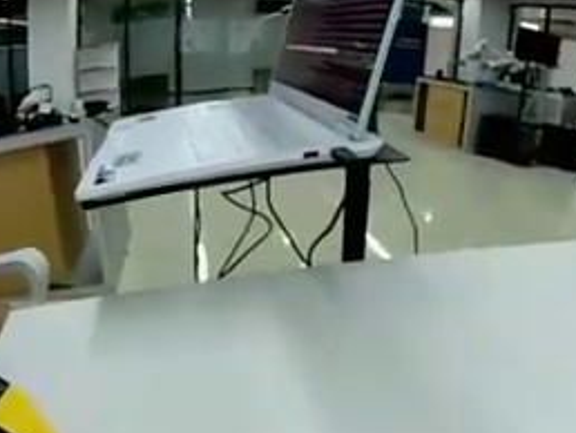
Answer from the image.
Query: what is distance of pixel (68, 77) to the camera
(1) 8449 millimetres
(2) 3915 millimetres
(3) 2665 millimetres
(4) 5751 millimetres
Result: 4
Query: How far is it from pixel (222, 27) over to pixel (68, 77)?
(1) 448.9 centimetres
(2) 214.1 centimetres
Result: 2
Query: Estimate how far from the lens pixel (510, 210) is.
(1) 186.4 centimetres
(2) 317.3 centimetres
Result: 2
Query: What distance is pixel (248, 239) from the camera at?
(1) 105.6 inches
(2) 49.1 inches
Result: 1
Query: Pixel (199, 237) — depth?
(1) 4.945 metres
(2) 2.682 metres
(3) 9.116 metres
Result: 2
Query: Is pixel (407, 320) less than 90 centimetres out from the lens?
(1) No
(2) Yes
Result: 2
